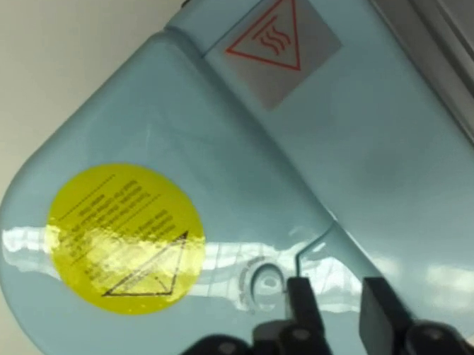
Query: Measure the width of the yellow sticker from the image. Tell me briefly.
Result: Around 6.5 centimetres across.
Query: how far away is the round pale blue button from the camera in this shot
Answer in a sentence.
Result: The round pale blue button sits about 21.4 centimetres away.
